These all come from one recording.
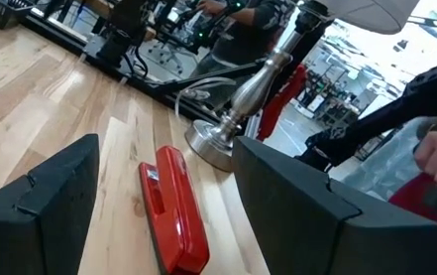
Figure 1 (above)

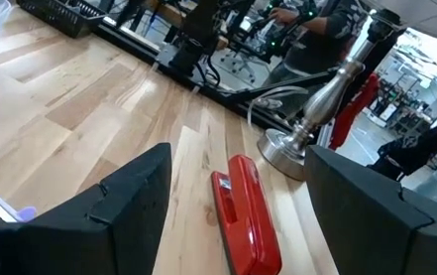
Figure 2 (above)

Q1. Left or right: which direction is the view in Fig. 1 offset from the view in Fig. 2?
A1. Right

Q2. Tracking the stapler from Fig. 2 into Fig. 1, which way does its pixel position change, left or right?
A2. Left

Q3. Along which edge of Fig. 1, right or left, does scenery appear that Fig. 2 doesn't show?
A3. Right

